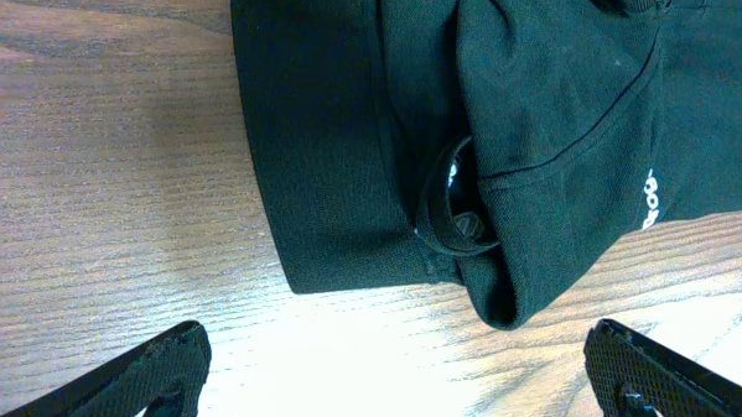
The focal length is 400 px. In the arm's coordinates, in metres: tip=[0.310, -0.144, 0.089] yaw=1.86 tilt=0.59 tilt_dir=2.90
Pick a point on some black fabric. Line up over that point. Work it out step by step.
Black fabric: at (610, 79)
Spot straight below the gripper: (330, 280)
Offset right in the image: about 0.147 m
Offset up in the image: about 0.106 m
Image right, in the arm's axes = (cos(yaw), sin(yaw)) = (cos(1.86), sin(1.86)) = (-0.285, 0.958)
Image up, in the arm's axes = (-sin(yaw), cos(yaw)) = (-0.958, -0.285)
Move = offset right * image right + offset up * image up = 0.147 * (-0.285, 0.958) + 0.106 * (-0.958, -0.285) = (-0.143, 0.111) m
Goal = tip + move = (0.310, -0.144) + (-0.143, 0.111) = (0.167, -0.033) m
Length of the move = sqrt((-0.143)^2 + 0.111^2) = 0.181 m
Lined up before moving (within 0.02 m)? 0.181 >= 0.02, so no
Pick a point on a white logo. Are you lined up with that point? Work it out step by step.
White logo: at (650, 186)
Spot straight below the gripper: (330, 280)
Offset right in the image: about 0.173 m
Offset up in the image: about 0.049 m
Image right, in the arm's axes = (cos(yaw), sin(yaw)) = (cos(1.86), sin(1.86)) = (-0.285, 0.958)
Image up, in the arm's axes = (-sin(yaw), cos(yaw)) = (-0.958, -0.285)
Move = offset right * image right + offset up * image up = 0.173 * (-0.285, 0.958) + 0.049 * (-0.958, -0.285) = (-0.096, 0.152) m
Goal = tip + move = (0.310, -0.144) + (-0.096, 0.152) = (0.214, 0.008) m
Length of the move = sqrt((-0.096)^2 + 0.152^2) = 0.180 m
Lined up (within 0.02 m)? 0.180 >= 0.02, so no
